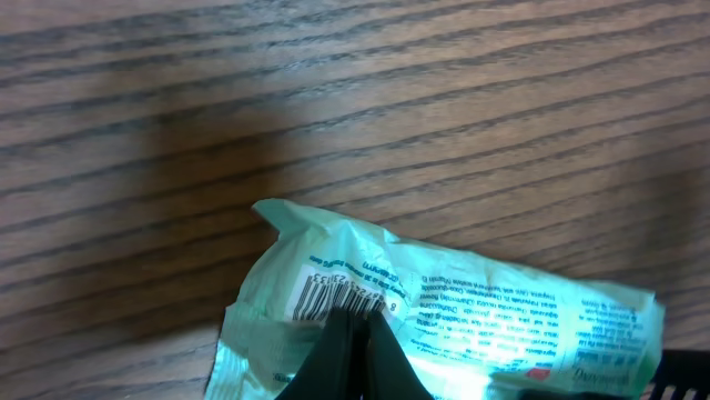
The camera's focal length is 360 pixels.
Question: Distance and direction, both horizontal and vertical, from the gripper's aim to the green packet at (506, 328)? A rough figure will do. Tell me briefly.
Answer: The offset is 4 cm right and 0 cm down.

